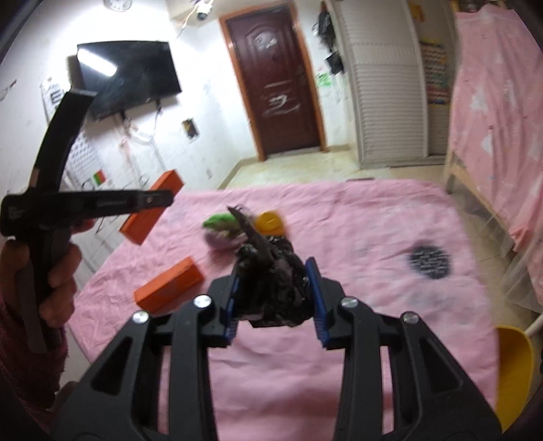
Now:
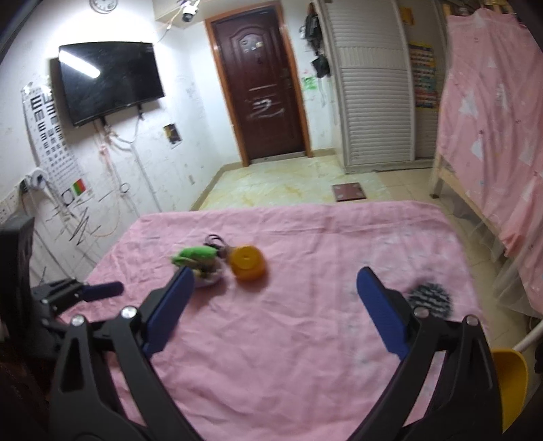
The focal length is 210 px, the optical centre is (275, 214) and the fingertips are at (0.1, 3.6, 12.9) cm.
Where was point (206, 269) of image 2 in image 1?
[233, 232]
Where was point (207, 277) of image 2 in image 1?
[233, 239]
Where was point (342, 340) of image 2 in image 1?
[353, 287]
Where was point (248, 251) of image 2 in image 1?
[271, 215]
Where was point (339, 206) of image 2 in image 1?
[350, 183]
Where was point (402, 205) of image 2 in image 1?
[406, 182]
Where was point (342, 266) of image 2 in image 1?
[353, 229]
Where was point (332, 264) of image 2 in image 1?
[344, 227]
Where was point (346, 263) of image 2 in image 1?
[356, 227]
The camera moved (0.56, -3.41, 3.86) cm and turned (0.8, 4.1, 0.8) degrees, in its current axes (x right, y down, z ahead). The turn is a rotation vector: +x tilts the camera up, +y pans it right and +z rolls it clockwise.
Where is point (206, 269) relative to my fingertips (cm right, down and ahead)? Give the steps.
In image 1: (233, 232)
Lens distortion: too large to triangulate
Estimated depth ≈ 21.7 cm
Right of the camera ≈ -7.6 cm
Down from the camera ≈ 6.2 cm
Offset = (right, down, depth) - fingertips = (-7.6, 6.2, 21.7) - (0.1, 3.6, 12.9) = (-7.7, 2.6, 8.8) cm
Between the fingers? no
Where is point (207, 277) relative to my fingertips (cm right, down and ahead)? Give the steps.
In image 1: (233, 239)
Lens distortion: too large to triangulate
Estimated depth ≈ 21.3 cm
Right of the camera ≈ -7.4 cm
Down from the camera ≈ 7.0 cm
Offset = (right, down, depth) - fingertips = (-7.4, 7.0, 21.3) - (0.1, 3.6, 12.9) = (-7.5, 3.4, 8.4) cm
Between the fingers? no
